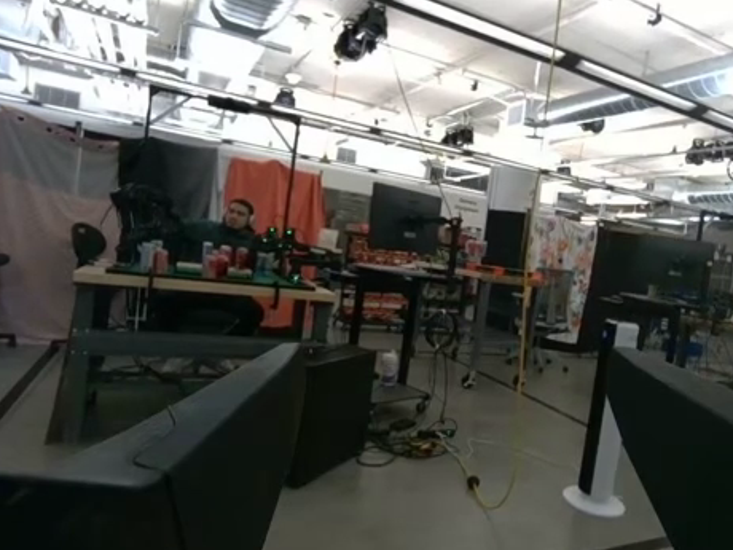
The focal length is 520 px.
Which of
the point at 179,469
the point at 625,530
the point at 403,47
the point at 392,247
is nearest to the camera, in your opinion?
the point at 179,469

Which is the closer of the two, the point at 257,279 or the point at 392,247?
the point at 257,279

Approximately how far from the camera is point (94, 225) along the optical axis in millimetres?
3954

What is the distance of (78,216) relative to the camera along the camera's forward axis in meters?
3.93

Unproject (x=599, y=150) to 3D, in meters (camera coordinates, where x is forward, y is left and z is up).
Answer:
(5.008, -2.355, 1.255)

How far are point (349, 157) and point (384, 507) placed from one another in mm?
3502

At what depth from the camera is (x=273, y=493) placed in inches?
3.56

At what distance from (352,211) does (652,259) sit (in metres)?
2.40

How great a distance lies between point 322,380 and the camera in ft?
6.80

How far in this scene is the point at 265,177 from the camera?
3678mm

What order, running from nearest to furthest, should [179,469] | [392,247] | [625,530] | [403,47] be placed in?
[179,469]
[625,530]
[392,247]
[403,47]

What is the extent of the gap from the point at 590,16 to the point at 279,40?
2.20m

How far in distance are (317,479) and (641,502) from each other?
1.43 m

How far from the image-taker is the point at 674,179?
491.4cm

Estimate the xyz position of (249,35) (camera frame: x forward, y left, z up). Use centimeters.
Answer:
(355.9, 78.3, 161.7)

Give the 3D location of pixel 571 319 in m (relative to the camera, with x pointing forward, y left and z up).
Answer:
(4.155, -1.705, -0.370)

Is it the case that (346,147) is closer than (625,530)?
No

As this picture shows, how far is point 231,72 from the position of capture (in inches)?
169.89

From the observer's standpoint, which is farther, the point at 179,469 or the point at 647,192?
the point at 647,192

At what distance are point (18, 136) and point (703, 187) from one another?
5.86 metres

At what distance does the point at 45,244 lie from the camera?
3898 millimetres

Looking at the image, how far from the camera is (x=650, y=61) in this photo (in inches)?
148.44

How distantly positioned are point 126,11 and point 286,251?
2.53m
